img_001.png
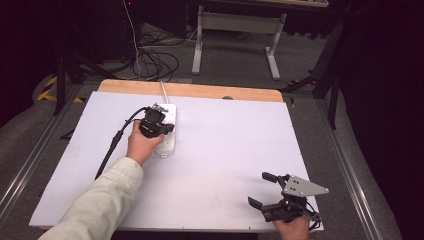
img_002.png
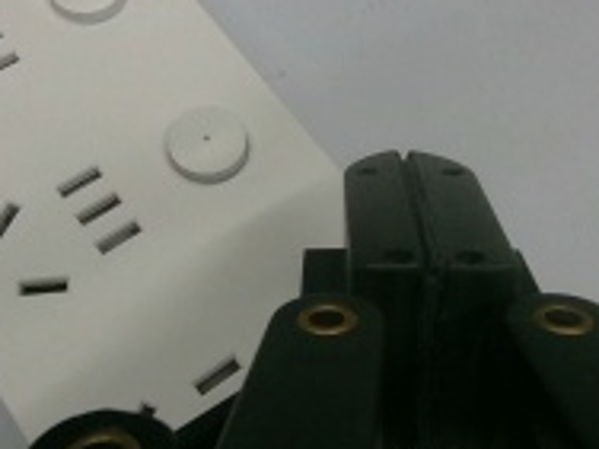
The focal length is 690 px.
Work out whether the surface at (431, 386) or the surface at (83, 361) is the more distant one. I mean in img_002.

The surface at (83, 361) is further.

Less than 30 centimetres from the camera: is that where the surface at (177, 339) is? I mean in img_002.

yes

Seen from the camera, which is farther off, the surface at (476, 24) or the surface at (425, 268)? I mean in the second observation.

the surface at (476, 24)

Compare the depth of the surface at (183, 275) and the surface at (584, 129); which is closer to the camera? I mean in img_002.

The surface at (183, 275) is closest.

